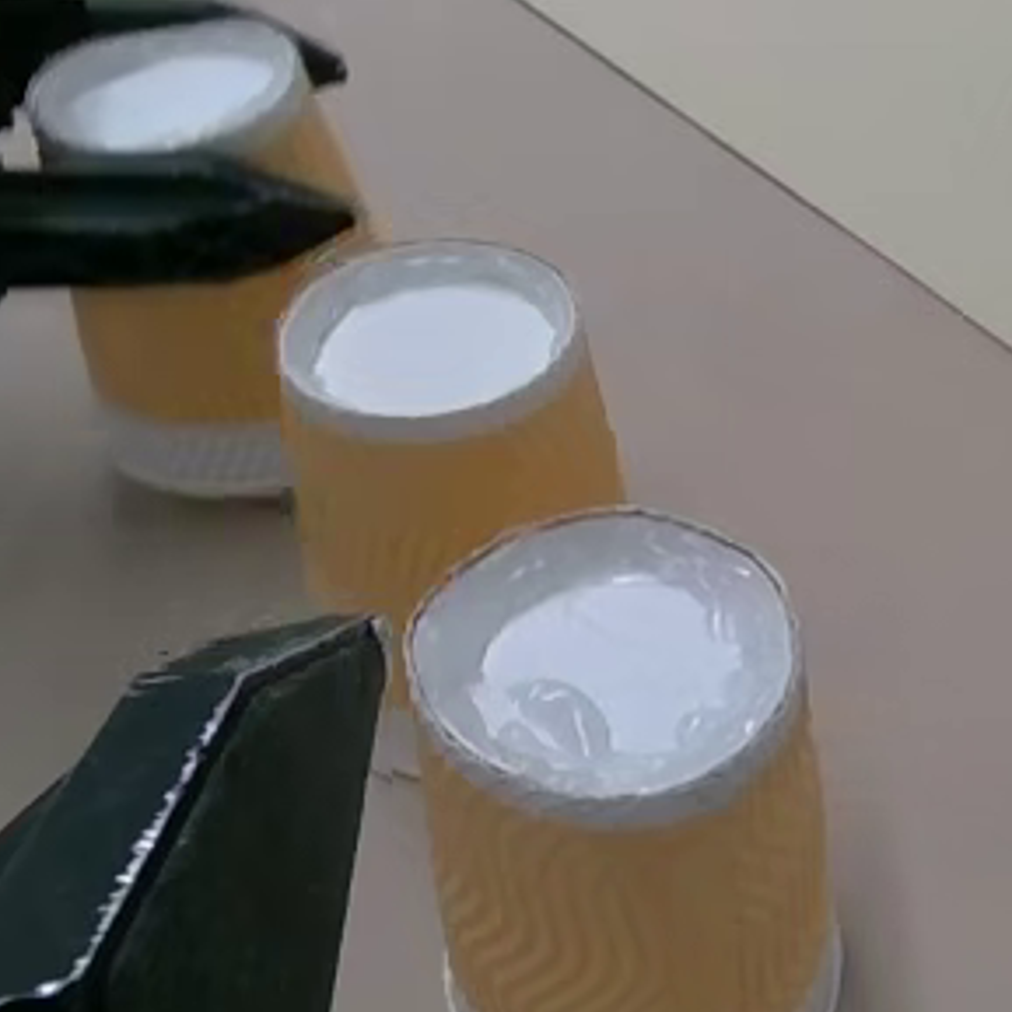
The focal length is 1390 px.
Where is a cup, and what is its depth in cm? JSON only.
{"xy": [607, 670], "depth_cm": 17.8}
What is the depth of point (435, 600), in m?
0.187
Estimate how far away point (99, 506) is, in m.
0.328
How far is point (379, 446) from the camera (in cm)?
22.4
